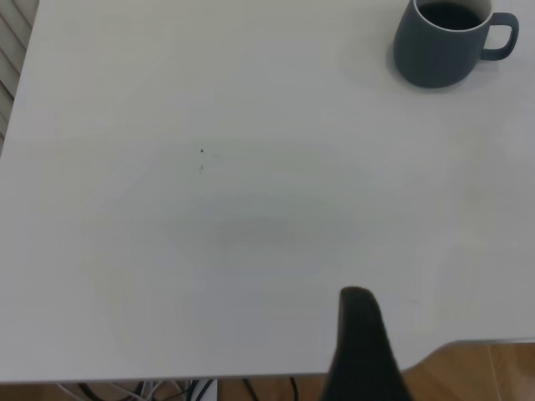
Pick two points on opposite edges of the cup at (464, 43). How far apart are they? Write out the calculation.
Physical size ≈ 13.2 cm
Endpoints: (394, 43), (515, 43)
Size in pixels = 515 − 394 = 121 px
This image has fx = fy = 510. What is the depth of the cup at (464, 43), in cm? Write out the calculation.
Distance = focal length × physical size / size in pixels = 510 × 13.2 / 121 = 55.6 cm
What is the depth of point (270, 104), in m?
0.59
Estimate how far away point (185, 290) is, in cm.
49.3
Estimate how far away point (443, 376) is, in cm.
124.4
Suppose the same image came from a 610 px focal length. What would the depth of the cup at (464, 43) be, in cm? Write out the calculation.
Distance = focal length × physical size / size in pixels = 610 × 13.2 / 121 = 66.5 cm
